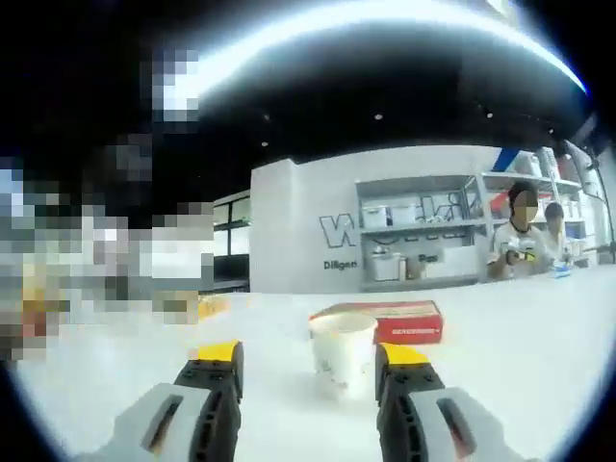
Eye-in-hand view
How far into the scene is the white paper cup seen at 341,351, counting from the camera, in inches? Somewhere near 6.3 inches.
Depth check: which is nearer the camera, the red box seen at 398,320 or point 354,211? It looks like the red box seen at 398,320 is nearer.
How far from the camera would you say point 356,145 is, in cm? Estimated at 261.3 centimetres.
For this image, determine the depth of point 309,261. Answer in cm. Roughly 283.7 centimetres from the viewpoint.
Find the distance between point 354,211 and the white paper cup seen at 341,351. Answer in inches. 104.8 inches or so.
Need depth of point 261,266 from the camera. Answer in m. 2.912 metres from the camera.
